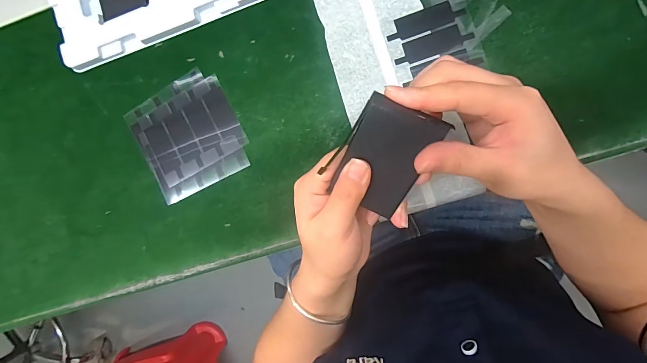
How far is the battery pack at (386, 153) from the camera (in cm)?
21.7
